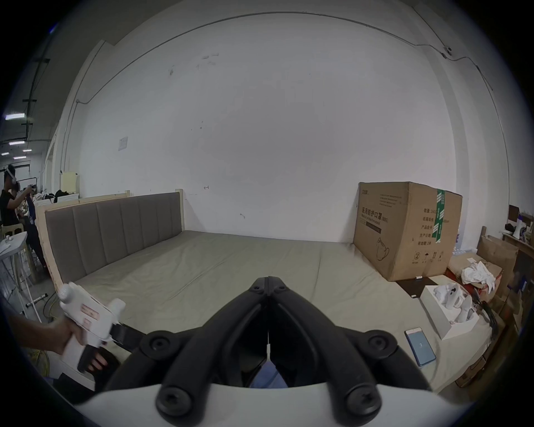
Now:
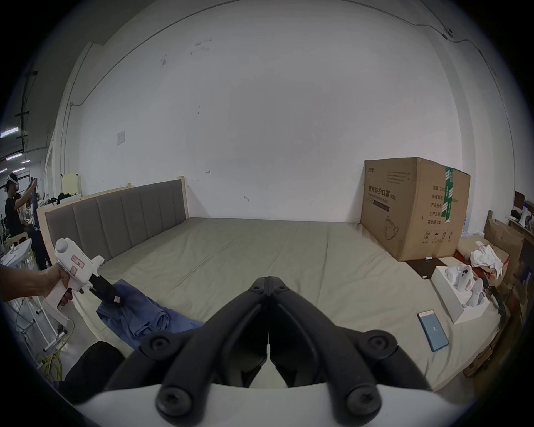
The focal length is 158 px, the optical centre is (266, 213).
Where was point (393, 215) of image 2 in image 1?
[384, 237]
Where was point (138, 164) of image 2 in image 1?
[138, 172]
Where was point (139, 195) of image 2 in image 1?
[138, 205]
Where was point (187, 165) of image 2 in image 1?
[186, 178]
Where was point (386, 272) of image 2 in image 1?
[375, 291]
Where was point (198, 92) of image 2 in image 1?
[202, 107]
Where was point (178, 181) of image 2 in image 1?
[176, 194]
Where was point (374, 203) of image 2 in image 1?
[367, 224]
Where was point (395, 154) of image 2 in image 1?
[389, 177]
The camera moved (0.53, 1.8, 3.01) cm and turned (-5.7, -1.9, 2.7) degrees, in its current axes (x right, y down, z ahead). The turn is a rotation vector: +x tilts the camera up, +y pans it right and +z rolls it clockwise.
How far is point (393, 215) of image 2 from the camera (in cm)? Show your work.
Match in image 1: (384, 237)
Lens distortion: too large to triangulate
Estimated depth ≈ 66.9 cm
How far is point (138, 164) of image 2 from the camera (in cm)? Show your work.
Match in image 1: (138, 172)
Lens distortion: too large to triangulate
Estimated depth ≈ 134.0 cm
